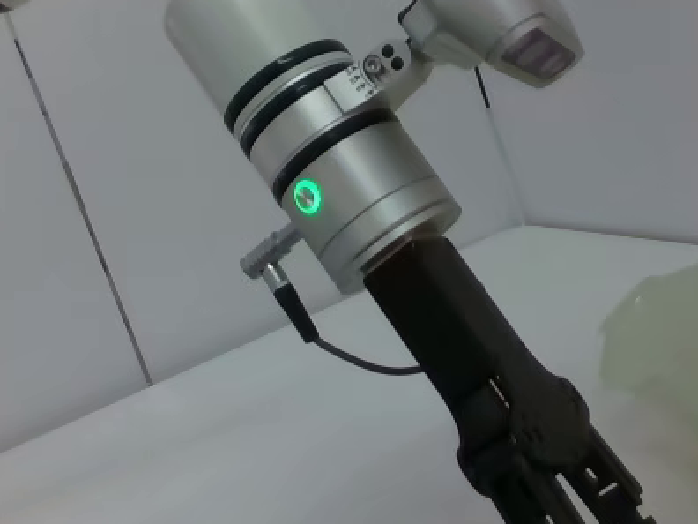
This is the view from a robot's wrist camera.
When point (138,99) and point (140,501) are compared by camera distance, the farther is point (138,99).
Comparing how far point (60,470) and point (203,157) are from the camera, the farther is point (203,157).
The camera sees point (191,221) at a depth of 97 cm.
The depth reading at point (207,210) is 98 cm.
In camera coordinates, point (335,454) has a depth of 68 cm.
